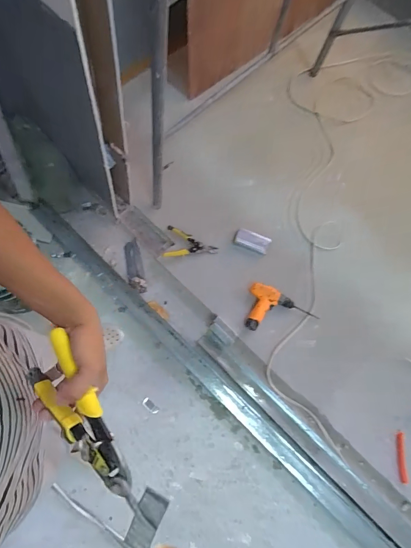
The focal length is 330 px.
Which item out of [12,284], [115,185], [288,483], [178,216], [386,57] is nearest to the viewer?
[12,284]

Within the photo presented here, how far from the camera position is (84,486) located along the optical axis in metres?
1.090

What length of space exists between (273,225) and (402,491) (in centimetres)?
113.9

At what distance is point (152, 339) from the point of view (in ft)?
4.384

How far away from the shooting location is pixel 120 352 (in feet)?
4.282

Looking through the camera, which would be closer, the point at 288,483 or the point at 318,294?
the point at 288,483

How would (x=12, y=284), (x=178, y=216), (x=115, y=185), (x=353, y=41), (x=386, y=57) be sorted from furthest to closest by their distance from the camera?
(x=386, y=57), (x=353, y=41), (x=178, y=216), (x=115, y=185), (x=12, y=284)

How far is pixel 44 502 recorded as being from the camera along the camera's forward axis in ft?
3.460

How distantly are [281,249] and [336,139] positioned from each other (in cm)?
81.1

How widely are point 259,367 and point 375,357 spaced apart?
1.580 feet

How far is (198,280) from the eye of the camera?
1.447 m

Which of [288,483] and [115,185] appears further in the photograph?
[115,185]

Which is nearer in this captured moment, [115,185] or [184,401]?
[184,401]

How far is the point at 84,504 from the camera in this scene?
1.076m

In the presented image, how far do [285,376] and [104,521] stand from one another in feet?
2.828

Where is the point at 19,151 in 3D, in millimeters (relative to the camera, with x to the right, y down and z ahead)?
(-859, -555, 1453)

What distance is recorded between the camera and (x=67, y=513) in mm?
1062

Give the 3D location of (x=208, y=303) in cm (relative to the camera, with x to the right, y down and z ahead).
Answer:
(0.3, 13.1, 142.0)

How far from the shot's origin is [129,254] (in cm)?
147.3

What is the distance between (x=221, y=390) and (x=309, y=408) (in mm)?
356

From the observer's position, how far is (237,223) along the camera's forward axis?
1.570 meters

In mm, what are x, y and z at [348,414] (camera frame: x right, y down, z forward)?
(550, 558, 1337)

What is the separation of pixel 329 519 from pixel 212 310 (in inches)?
34.61
